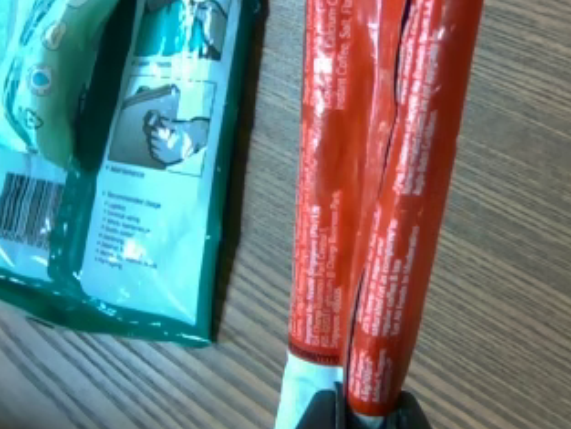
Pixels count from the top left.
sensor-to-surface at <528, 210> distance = 193mm
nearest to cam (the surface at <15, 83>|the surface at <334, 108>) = The surface at <334, 108>
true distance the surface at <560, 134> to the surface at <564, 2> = 46mm
